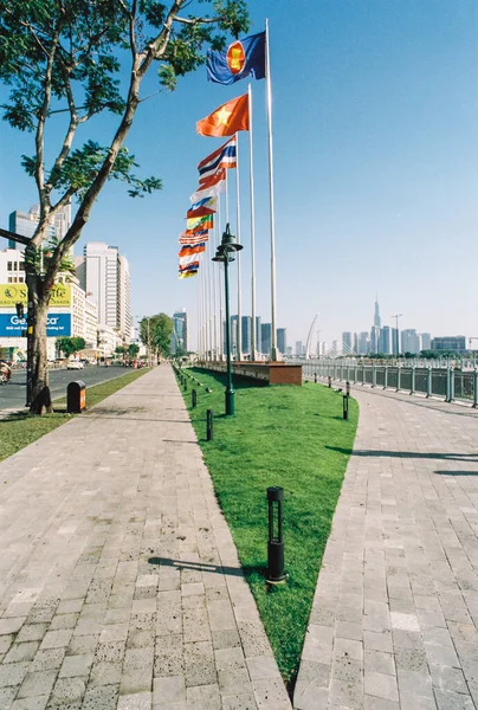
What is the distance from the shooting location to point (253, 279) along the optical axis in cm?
2745

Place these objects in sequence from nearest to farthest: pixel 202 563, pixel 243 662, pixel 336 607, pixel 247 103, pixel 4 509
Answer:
pixel 243 662 < pixel 336 607 < pixel 202 563 < pixel 4 509 < pixel 247 103

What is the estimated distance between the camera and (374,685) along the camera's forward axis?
2.77 meters

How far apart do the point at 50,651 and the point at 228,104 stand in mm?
21306

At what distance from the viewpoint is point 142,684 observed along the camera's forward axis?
2775mm

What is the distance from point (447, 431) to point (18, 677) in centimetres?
1153

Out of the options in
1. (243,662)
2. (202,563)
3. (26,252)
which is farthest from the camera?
(26,252)

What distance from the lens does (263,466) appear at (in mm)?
7785

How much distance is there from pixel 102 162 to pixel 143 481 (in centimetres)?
1070

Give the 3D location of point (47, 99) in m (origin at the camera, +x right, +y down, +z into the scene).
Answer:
(-6.61, -8.82, 14.53)

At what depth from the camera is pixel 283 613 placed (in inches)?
138

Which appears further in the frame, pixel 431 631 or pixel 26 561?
pixel 26 561

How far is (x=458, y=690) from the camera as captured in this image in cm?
273

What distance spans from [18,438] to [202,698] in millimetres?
10332

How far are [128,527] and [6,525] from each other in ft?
5.31

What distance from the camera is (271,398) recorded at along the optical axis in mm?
16078

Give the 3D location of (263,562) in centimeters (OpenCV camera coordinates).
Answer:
(25, 216, 437)

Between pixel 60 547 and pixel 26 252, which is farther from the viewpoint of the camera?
pixel 26 252

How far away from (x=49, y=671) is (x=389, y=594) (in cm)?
285

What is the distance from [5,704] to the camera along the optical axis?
263cm

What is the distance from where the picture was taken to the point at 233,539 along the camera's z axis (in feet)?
16.4

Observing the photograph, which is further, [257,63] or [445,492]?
[257,63]

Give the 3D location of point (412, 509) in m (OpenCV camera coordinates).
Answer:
(2.46, 2.20, 5.97)
